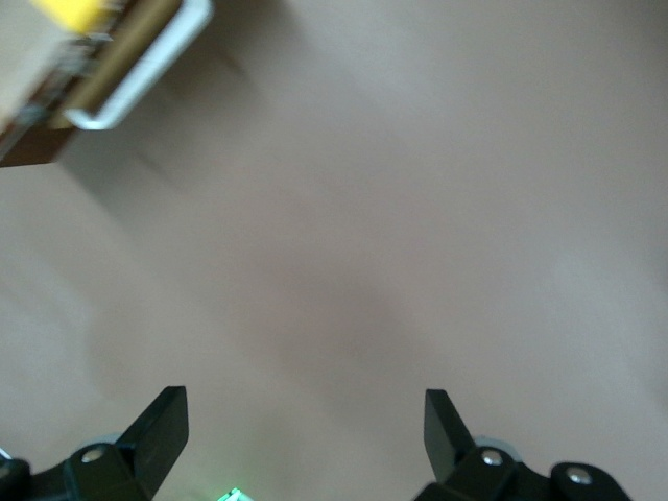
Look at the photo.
- How much up-down offset separates the handle near <140, 68> from the TCP's approach line in the tool frame? Report lengths in mm.
- In the end effector's frame, the handle near <140, 68>'s up/down displacement from the approach line is 203mm up.
- how far forward must the claw go to be level with the handle near <140, 68>
Report lengths in mm.
- The gripper's remaining advance to be level with the handle near <140, 68> is 230mm.
- Relative to where the hand is now, is the handle near <140, 68> left or right?
- With the gripper as reference, the handle near <140, 68> sits to the left.
